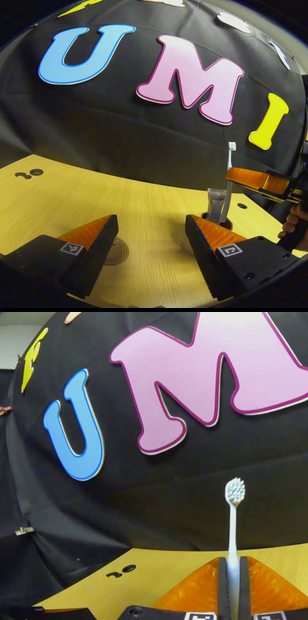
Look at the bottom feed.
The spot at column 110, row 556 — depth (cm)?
79.8 cm
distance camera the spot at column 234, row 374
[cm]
28.2 cm
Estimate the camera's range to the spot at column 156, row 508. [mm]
523 mm
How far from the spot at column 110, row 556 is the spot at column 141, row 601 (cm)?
44.3 cm
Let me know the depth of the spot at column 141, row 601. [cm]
38.7 cm
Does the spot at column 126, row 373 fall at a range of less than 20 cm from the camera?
No
